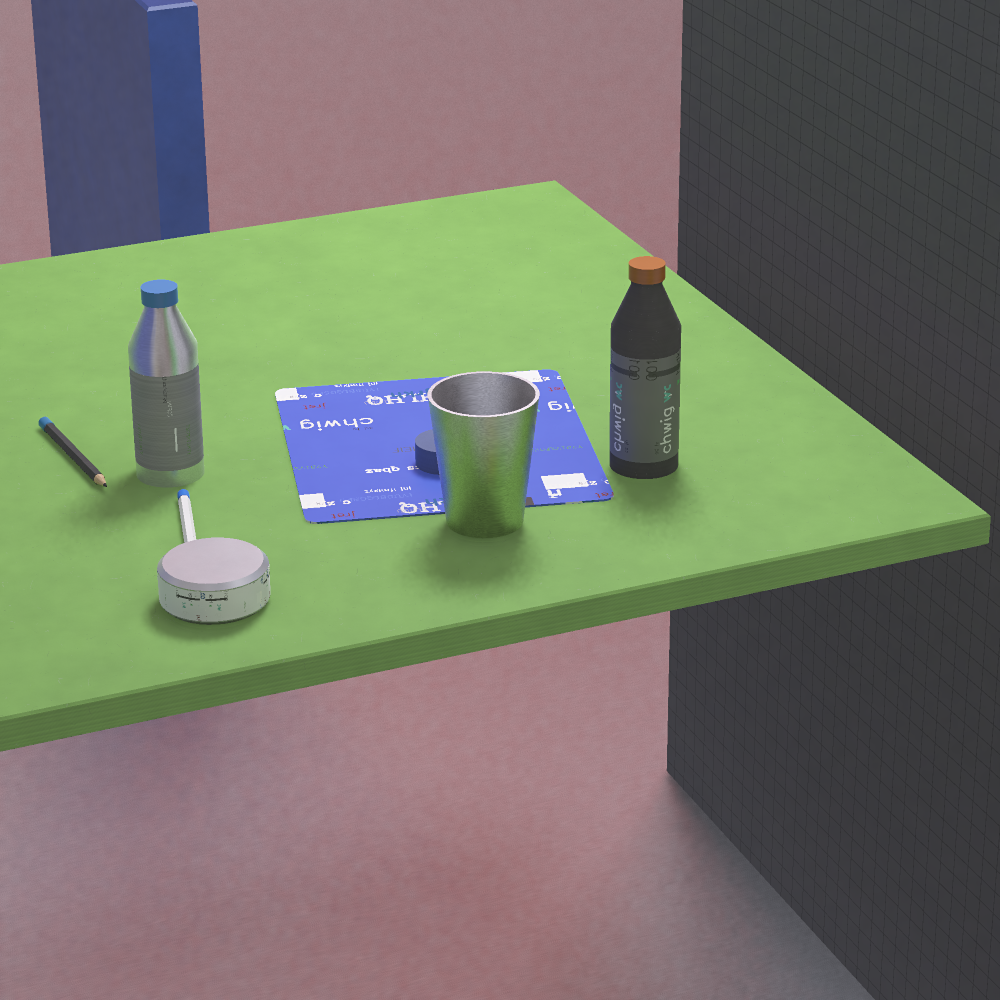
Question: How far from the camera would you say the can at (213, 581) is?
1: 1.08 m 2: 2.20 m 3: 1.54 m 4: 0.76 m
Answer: 2

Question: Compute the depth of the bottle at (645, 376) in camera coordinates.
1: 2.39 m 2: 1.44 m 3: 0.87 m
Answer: 1

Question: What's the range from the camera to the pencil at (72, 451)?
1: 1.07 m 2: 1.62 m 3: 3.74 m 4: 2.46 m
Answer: 4

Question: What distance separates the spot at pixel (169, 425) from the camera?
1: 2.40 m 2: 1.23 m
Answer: 1

